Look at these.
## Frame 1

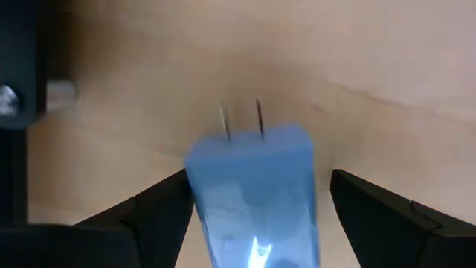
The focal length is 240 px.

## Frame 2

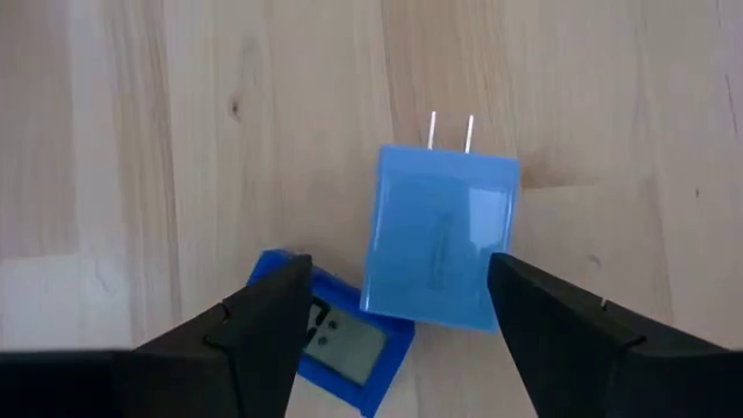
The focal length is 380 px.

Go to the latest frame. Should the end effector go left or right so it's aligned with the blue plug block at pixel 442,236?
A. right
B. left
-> A
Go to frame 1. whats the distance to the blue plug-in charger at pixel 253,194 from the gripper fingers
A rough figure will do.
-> 1 inch
